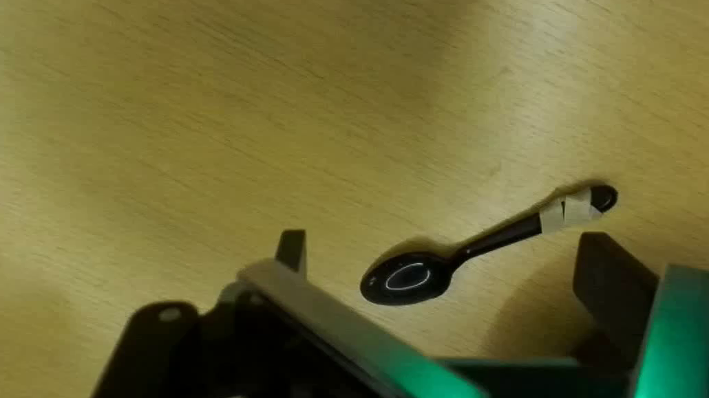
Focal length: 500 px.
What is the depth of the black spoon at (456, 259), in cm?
27.7
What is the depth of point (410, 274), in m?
0.291
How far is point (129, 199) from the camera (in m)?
0.299
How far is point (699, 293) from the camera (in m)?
0.115
